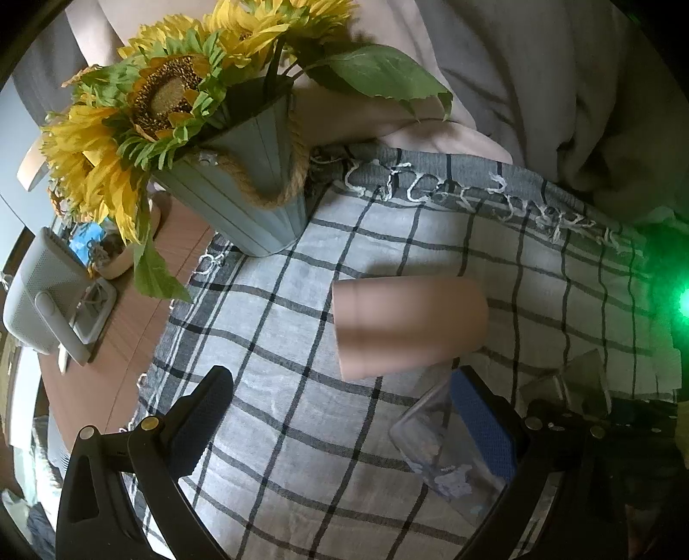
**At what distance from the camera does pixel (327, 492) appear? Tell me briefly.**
Close to 164mm.

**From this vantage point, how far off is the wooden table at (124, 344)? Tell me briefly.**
That's 274mm.

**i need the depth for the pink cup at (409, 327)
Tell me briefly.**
The camera is 160mm from the pink cup at (409, 327).

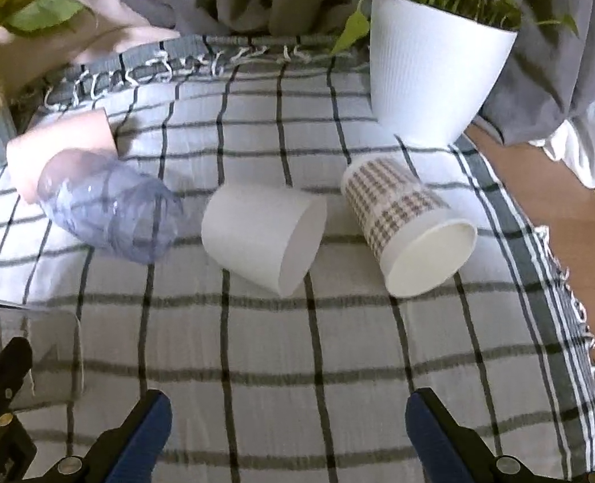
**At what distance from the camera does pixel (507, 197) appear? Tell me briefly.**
Close to 302mm.

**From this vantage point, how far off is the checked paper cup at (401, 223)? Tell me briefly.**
That's 207mm.

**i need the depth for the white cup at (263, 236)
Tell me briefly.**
The camera is 201mm from the white cup at (263, 236).

